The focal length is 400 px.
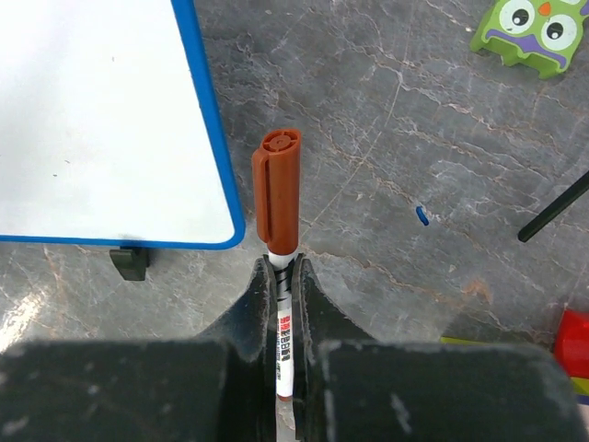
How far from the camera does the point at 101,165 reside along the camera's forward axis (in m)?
0.180

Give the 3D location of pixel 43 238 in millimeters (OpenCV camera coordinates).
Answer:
(-159, 11, 250)

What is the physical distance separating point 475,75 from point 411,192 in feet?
0.248

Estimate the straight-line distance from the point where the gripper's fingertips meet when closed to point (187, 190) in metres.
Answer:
0.063

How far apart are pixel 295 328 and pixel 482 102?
0.203 m

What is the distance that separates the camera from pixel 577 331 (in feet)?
0.743

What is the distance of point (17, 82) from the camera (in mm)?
151

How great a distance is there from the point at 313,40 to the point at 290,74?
0.076ft

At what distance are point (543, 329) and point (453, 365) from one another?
10.37 inches

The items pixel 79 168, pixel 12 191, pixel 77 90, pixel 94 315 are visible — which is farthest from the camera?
pixel 94 315

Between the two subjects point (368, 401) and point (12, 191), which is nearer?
point (368, 401)

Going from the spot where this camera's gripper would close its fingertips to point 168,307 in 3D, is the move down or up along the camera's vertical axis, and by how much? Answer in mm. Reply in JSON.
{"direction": "down", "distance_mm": 41}

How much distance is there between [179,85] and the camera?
133 mm

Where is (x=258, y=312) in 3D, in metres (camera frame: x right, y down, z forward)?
(-0.008, 0.021, 0.091)

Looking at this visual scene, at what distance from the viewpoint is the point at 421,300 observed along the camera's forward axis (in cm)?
25.1

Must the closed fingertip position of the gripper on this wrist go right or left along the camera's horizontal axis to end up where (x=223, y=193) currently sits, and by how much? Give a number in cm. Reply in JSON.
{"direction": "left", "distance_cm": 2.9}

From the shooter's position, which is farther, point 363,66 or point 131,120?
point 363,66

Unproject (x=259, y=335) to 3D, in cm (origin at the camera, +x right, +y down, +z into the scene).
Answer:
(-0.7, 2.2, 7.6)

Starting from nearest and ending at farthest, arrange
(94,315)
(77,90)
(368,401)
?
1. (368,401)
2. (77,90)
3. (94,315)

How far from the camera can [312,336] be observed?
0.248 ft

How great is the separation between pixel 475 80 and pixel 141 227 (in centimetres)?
20.6

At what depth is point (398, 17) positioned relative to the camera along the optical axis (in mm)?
227

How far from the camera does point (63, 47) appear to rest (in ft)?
0.434

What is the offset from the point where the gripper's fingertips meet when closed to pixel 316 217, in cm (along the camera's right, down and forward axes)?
(1.6, -1.9, 9.9)

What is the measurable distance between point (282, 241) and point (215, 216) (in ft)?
0.242

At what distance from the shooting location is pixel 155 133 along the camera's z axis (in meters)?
0.154
